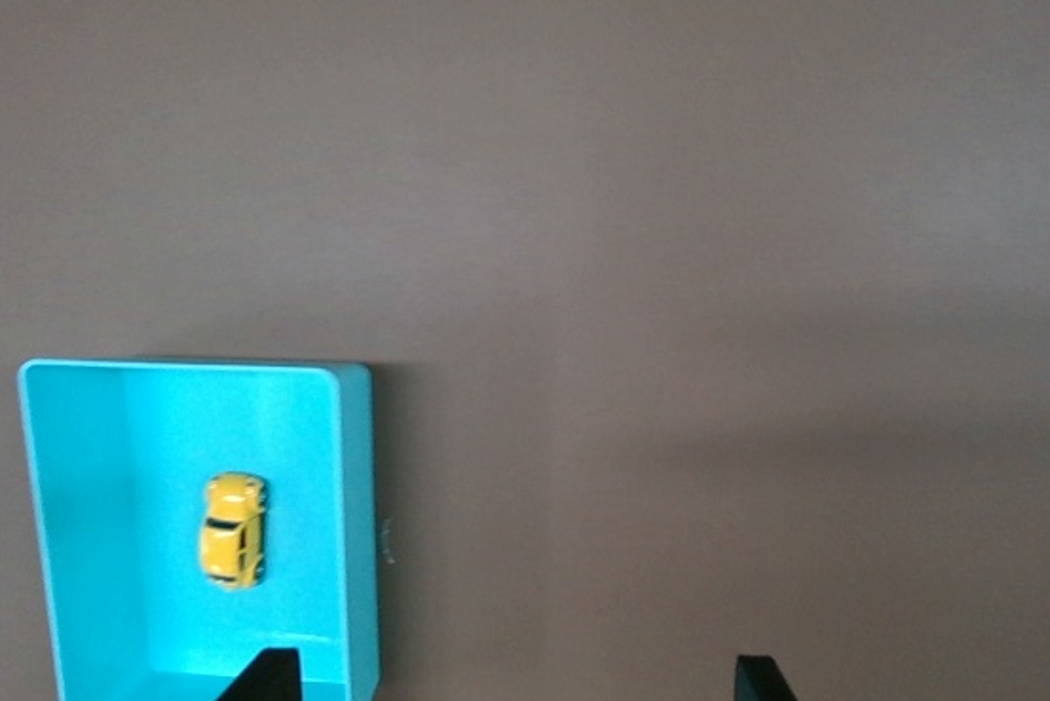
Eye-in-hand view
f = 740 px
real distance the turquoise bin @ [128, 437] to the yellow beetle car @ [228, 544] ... 0.14 meters
